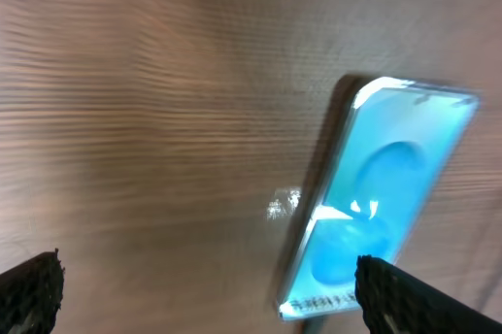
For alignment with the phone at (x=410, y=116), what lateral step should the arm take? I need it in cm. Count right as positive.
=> +9.2
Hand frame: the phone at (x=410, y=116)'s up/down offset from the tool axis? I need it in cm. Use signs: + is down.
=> -2.6
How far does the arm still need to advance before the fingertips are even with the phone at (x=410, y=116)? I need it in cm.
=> 7.0
